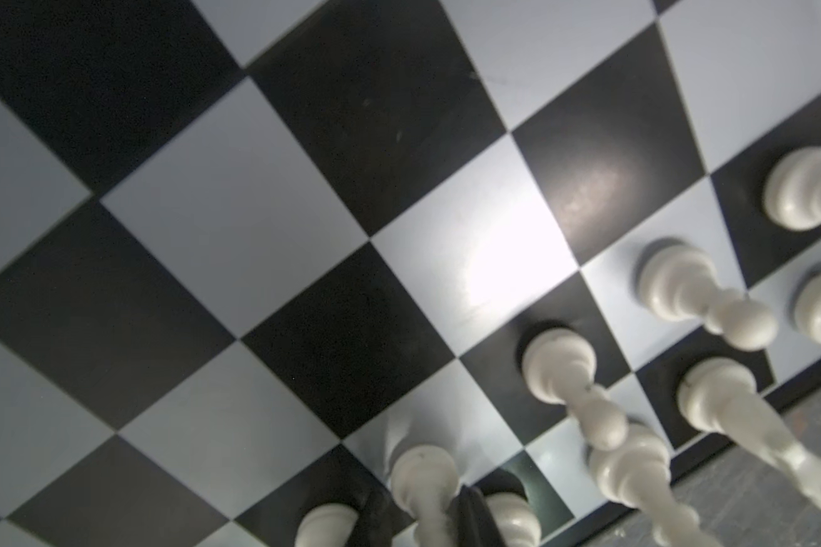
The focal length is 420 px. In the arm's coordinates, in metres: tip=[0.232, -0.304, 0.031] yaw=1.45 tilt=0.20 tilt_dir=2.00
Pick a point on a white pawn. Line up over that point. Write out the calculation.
White pawn: at (425, 472)
Going straight down, the gripper lands at: (423, 512)
Offset right in the image: about 0.001 m
Offset up in the image: about 0.006 m
Image right, in the arm's axes = (cos(yaw), sin(yaw)) = (cos(1.45), sin(1.45)) = (0.121, 0.993)
Image up, in the arm's axes = (-sin(yaw), cos(yaw)) = (-0.993, 0.121)
Move = offset right * image right + offset up * image up = 0.001 * (0.121, 0.993) + 0.006 * (-0.993, 0.121) = (-0.006, 0.002) m
Goal = tip + move = (0.232, -0.304) + (-0.006, 0.002) = (0.226, -0.302) m
Distance to move = sqrt((-0.006)^2 + 0.002^2) = 0.006 m
Already lined up (within 0.02 m)? 0.006 < 0.02, so yes
